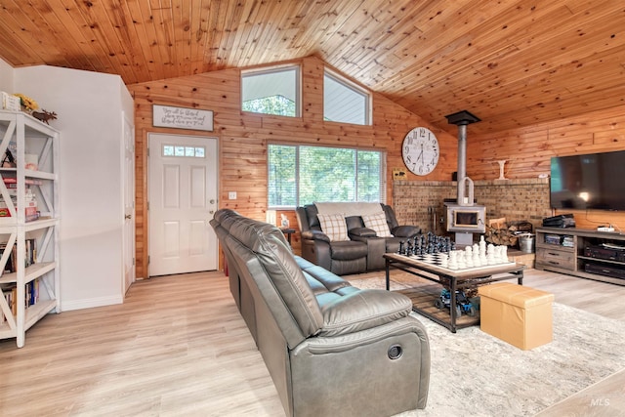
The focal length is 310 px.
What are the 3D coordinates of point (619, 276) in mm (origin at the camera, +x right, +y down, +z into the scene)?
(3837, 854, 3848)

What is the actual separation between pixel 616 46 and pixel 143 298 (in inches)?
235

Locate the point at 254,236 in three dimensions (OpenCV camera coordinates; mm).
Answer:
(-252, 123, 1338)

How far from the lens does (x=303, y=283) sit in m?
1.30

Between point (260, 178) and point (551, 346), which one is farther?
point (260, 178)

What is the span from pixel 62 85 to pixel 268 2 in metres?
2.20

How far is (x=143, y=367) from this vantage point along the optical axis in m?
2.05

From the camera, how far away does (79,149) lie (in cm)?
312

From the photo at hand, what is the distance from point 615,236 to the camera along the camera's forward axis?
3887mm

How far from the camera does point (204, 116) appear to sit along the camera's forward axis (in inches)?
181

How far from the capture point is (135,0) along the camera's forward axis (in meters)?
2.52

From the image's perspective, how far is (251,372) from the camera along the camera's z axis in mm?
1993

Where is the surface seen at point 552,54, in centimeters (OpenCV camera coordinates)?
(292, -188, 375)

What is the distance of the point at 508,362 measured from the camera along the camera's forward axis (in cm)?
205

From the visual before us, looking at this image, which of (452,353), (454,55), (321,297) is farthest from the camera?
(454,55)

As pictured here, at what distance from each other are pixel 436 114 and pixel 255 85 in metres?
3.43

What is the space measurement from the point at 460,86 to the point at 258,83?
3.24 m

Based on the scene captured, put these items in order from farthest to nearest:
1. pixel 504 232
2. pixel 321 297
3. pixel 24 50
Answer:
pixel 504 232, pixel 24 50, pixel 321 297

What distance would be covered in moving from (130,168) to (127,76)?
1.17m

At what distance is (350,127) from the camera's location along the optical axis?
5594mm

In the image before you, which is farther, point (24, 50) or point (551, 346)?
point (24, 50)

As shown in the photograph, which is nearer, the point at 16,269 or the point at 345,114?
the point at 16,269

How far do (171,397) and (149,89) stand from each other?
4.02 meters
